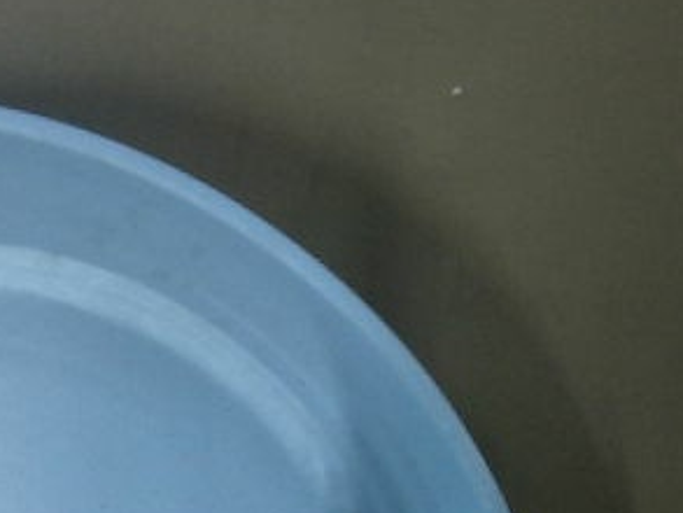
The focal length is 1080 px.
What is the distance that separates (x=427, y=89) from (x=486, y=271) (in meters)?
0.031

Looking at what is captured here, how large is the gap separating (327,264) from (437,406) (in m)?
0.034

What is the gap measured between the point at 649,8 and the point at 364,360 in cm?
7.1

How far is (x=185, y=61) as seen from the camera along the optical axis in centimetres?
17.8

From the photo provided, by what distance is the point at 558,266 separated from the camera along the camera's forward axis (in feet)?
0.583

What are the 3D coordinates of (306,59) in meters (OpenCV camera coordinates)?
(-0.006, -0.031, 0.177)

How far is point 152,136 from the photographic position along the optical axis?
18.0 cm

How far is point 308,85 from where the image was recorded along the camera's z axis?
17.8cm

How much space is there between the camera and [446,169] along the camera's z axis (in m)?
0.177

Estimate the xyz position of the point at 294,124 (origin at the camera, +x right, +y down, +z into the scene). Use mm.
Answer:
(-7, -21, 178)

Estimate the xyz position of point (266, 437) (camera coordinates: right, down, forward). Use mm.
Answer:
(-12, 30, 179)

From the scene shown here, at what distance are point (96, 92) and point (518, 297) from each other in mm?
76

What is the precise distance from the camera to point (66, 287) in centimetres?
17.8

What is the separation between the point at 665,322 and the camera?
17.7 centimetres

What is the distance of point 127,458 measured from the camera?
18.2cm

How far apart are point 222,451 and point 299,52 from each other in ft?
0.218

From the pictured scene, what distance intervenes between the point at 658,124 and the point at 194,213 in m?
0.075

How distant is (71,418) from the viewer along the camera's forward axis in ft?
0.596
